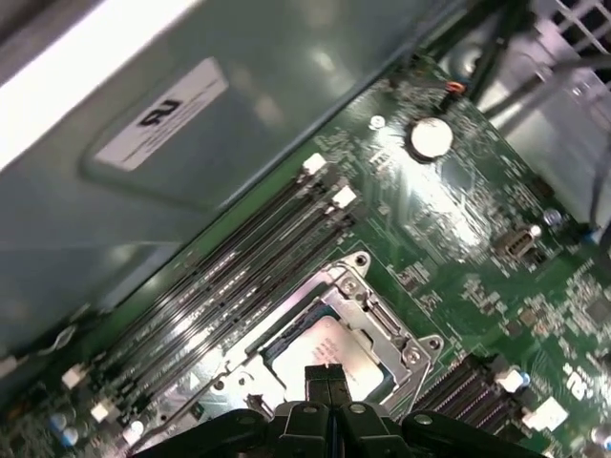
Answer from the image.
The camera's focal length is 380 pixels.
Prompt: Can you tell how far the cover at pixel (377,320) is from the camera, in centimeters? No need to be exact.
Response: 18 cm

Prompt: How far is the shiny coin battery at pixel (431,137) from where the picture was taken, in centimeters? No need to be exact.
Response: 18 cm

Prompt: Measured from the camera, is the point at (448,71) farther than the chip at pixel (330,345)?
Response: yes

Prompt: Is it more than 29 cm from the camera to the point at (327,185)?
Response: no

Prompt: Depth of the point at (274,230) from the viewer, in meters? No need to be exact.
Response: 0.19 m

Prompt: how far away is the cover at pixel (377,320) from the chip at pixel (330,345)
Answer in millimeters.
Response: 26 mm

